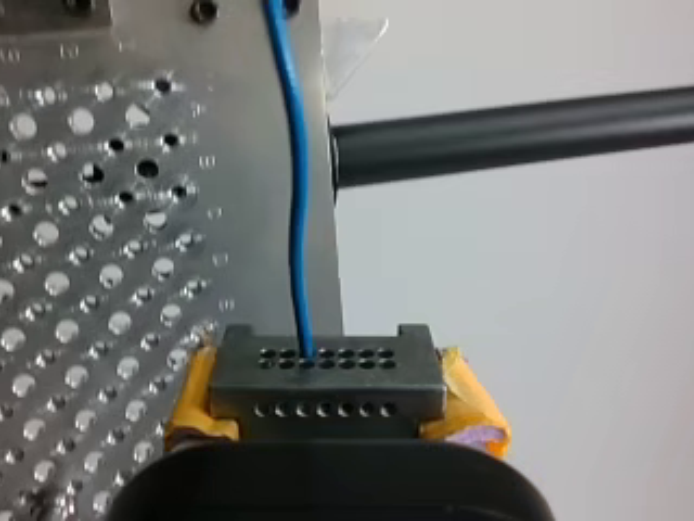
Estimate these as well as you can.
Identify whichever of the surface at <441, 81> and the surface at <256, 185> lies farther from the camera. -> The surface at <441, 81>, by depth.
The surface at <463, 113> — depth? Give it in mm. -> It's about 318 mm away.
What's the depth to the surface at <382, 166>? Give it in mm. -> I'd estimate 302 mm.
Determine whether the surface at <421, 27> is positioned at a distance of less than 160 mm from the camera. -> No
Determine the distance from the surface at <382, 166> to the surface at <441, 81>. Give it in mm. -> I'd say 52 mm.
Please give distance of the surface at <463, 113> from the surface at <256, 185>. Give it in mm. -> The distance is about 115 mm.
